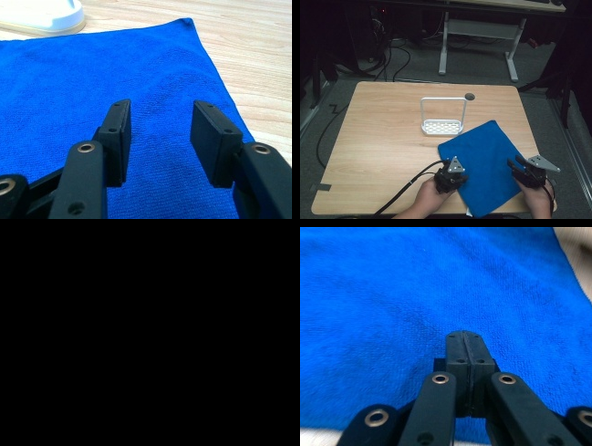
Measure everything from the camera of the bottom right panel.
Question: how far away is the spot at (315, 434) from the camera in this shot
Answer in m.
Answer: That's 0.090 metres.

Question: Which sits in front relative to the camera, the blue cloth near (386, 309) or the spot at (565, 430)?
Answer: Looks like the spot at (565, 430).

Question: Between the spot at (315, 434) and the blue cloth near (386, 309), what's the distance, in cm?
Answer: It comes to 8.3 centimetres.

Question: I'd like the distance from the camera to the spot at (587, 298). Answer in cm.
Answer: The spot at (587, 298) sits about 20.0 centimetres away.

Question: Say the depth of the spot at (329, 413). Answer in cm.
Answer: 9.4 centimetres, roughly.

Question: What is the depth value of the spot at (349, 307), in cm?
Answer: It's about 13.3 centimetres away.

